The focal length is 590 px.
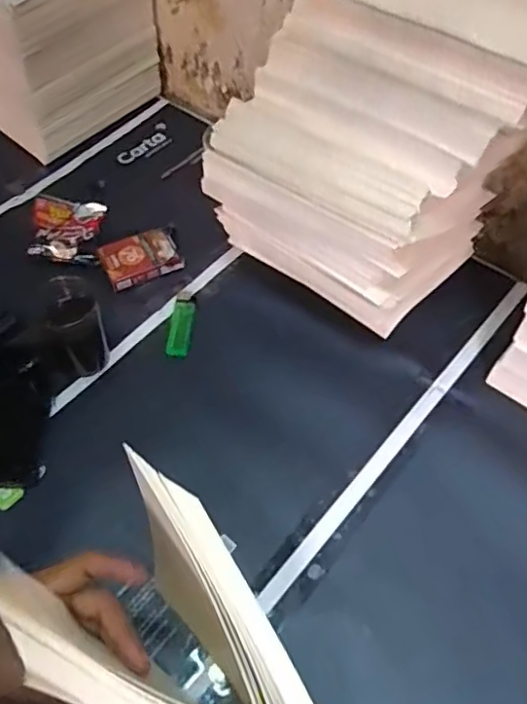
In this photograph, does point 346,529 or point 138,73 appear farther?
point 138,73

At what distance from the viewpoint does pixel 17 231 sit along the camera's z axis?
718 millimetres

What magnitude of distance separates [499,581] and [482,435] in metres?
0.135

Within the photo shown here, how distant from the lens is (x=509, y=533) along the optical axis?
53.8 cm

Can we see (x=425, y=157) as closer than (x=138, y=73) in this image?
Yes

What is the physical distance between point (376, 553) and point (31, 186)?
631mm

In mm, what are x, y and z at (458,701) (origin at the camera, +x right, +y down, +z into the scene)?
(145, 266, 462)

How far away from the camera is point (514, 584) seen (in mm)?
513

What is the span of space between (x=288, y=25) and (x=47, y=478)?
0.462 m

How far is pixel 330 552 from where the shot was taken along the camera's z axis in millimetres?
516

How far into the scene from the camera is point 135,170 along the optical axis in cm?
79.5

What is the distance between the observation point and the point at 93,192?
0.769 m

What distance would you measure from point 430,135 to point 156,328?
13.39 inches

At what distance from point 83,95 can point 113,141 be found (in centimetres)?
7.6

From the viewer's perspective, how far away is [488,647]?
48.5 centimetres

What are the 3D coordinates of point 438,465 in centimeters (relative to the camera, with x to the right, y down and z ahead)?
(15.8, 10.6, 56.6)

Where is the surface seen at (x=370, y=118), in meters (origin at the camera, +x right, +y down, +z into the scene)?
(0.085, -0.194, 0.500)

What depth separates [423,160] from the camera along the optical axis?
49.3cm

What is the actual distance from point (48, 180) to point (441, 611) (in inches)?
27.29

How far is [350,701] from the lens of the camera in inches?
18.01
